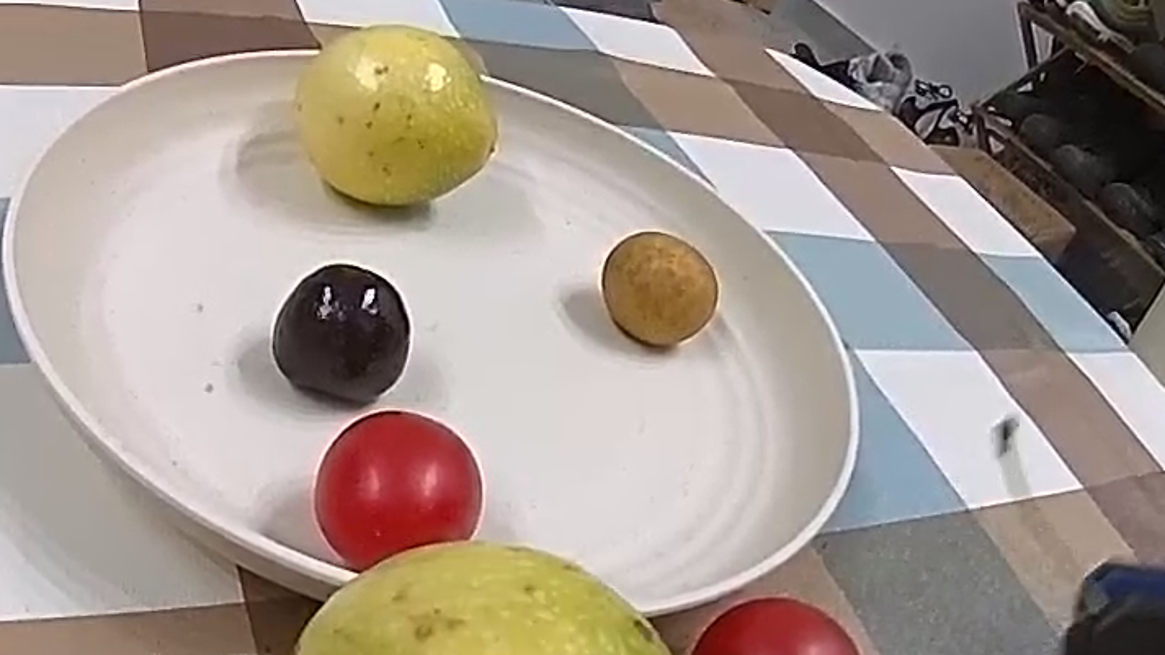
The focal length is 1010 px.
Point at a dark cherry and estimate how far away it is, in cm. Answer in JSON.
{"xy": [342, 334], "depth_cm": 19.6}
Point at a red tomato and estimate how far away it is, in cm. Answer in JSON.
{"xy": [399, 481], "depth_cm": 16.3}
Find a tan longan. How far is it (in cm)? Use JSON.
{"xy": [656, 286], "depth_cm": 24.3}
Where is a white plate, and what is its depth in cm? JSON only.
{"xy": [120, 378], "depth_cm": 19.5}
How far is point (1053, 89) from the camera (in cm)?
147.6
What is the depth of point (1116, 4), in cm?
125.6
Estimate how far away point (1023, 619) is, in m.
0.228
